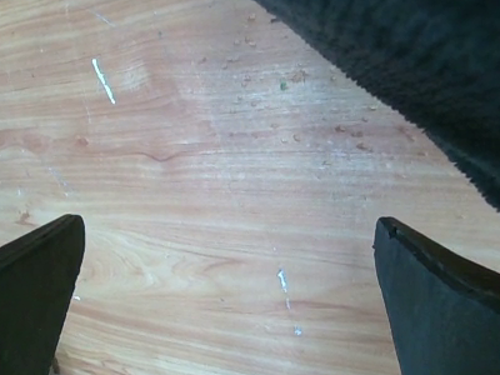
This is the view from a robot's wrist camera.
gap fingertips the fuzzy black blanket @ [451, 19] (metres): 0.103
